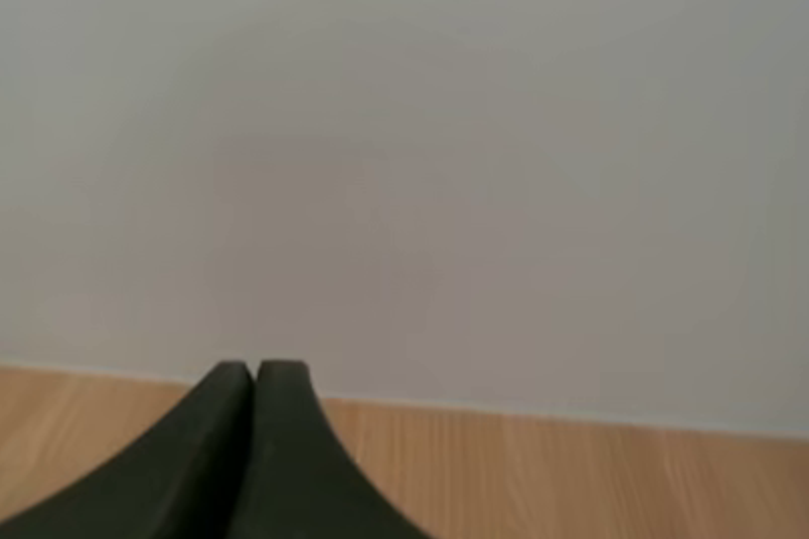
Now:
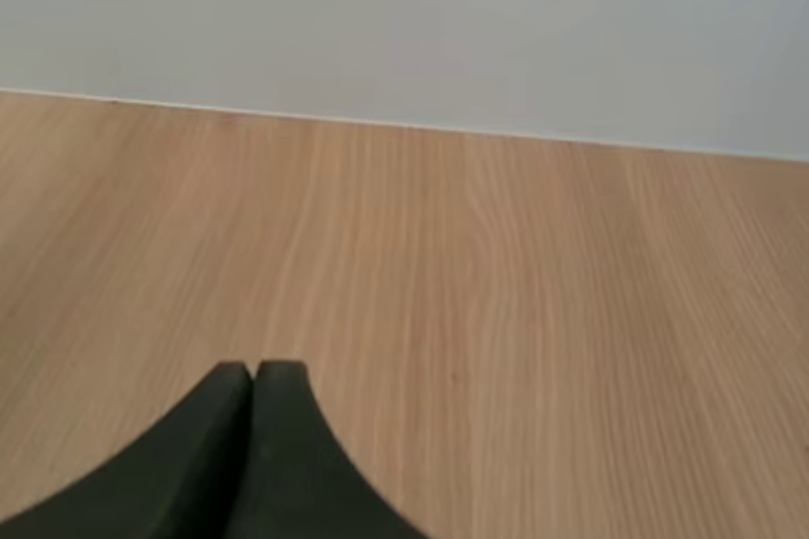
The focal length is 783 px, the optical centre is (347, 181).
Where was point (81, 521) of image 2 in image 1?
on the gripper
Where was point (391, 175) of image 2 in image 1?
[433, 461]
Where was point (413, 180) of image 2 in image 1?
[454, 465]
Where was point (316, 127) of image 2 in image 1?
[360, 408]
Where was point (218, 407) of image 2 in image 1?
on the gripper
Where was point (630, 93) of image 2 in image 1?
[659, 374]
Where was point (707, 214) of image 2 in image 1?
[747, 501]
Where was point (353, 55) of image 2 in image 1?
[394, 340]
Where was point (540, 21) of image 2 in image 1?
[566, 310]
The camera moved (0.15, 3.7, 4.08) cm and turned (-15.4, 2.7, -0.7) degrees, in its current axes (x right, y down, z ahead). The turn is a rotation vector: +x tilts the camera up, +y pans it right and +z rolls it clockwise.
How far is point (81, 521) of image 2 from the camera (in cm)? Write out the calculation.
Same point in image 1: it moves with the camera, so can't triangulate
Depth by eye ≈ 6.4 cm
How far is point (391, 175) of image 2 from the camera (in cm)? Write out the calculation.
Same point in image 1: (433, 461)
Lens distortion: small
Corrected for the turn = (433, 461) rotated by (15.4, -2.7, 0.7) degrees = (390, 240)
Disparity in y = 240 − 175 = 65 px
Pixels from centre = 240 − 181 = 59 px
Depth = (focal length × move down − pixels from centre × move ahead) / disparity = (783 × 3.7 − 59 × 4.08) / 65 = (2897.1 − 240.72) / 65 = 2656.38 / 65 = 40.9 cm
